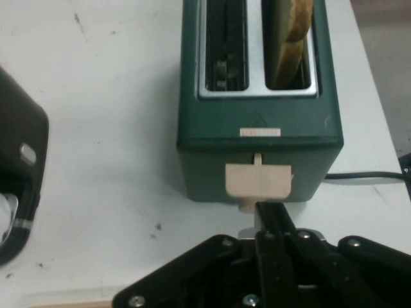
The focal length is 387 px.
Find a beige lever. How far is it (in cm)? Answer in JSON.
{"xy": [258, 180], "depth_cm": 29.6}
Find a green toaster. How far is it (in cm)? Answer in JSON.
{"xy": [257, 118], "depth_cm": 29.2}
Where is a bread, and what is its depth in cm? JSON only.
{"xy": [292, 38], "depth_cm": 28.8}
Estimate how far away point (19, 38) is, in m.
0.551
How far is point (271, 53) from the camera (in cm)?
33.5
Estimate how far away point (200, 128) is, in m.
0.293
